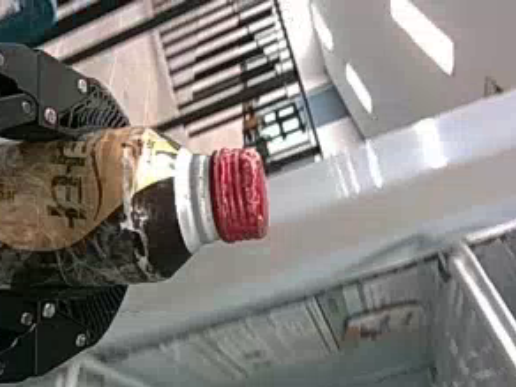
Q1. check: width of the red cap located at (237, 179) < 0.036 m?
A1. Yes.

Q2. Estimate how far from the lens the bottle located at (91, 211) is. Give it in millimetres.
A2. Approximately 129 mm.

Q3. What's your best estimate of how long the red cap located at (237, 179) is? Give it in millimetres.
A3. Approximately 31 mm.

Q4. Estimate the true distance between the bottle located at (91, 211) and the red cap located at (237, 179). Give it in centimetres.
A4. Approximately 5.0 cm.

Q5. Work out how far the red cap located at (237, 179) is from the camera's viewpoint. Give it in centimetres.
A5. Approximately 12.7 cm.

